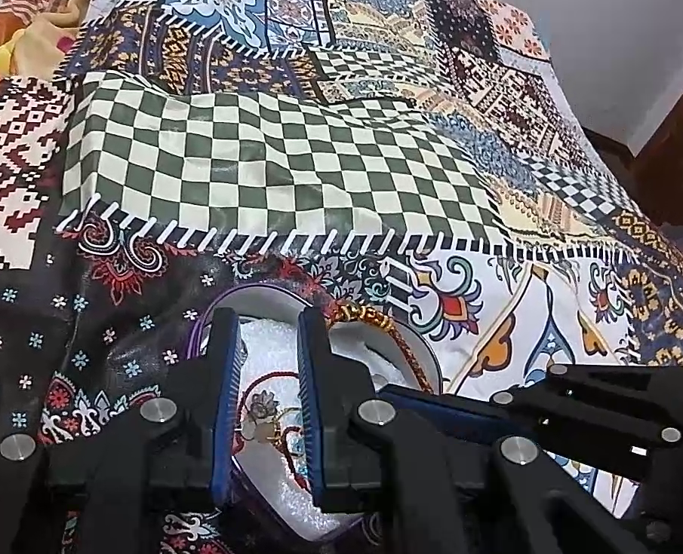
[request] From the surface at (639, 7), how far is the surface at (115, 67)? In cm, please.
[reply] ~204.8cm
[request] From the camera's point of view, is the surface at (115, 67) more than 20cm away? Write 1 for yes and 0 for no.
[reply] 1
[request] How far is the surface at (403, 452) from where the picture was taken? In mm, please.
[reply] Approximately 75mm.
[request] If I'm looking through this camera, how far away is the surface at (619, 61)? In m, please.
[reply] 1.648m.
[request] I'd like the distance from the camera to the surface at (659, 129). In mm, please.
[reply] The surface at (659, 129) sits about 1804mm away.
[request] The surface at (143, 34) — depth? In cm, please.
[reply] It's 34.8cm away.
